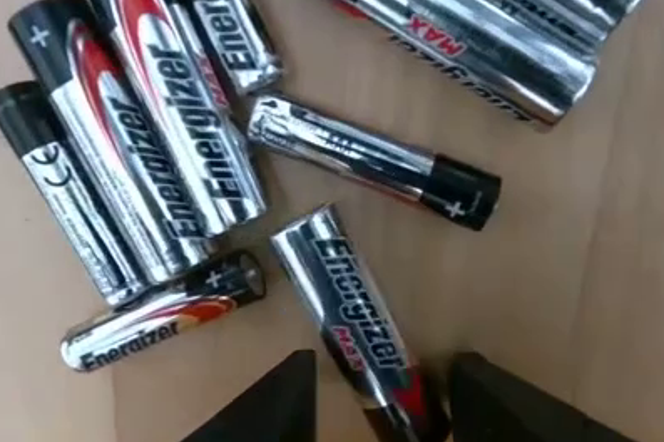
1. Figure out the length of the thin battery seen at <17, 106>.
around 4.0 centimetres
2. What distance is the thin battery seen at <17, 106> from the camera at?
around 9.0 centimetres
